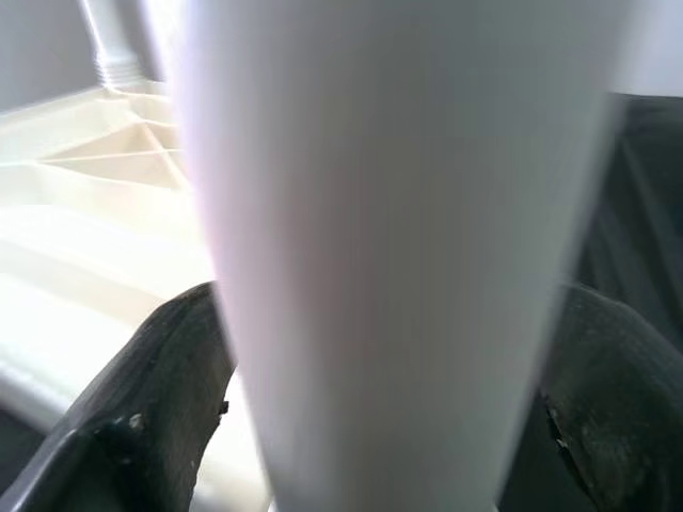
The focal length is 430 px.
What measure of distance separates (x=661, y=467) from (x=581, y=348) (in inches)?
0.73

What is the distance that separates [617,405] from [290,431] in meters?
0.049

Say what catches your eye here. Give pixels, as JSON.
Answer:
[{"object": "white tube", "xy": [385, 267]}]

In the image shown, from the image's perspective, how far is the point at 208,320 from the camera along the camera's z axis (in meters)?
0.070

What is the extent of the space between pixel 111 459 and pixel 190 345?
0.058 ft

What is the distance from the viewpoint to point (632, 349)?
63mm

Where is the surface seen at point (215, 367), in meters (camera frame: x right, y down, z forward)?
(-0.020, 0.019, 0.070)

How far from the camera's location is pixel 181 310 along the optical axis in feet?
0.228

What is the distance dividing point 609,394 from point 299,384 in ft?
0.155

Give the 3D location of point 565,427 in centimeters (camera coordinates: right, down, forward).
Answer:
(3.7, 2.9, 7.1)

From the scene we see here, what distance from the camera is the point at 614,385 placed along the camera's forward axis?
65mm

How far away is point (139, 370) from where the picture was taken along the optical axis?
6.1 centimetres

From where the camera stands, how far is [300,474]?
65 millimetres

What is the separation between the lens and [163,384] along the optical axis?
6.1cm

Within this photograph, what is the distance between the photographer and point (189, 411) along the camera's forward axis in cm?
6.5
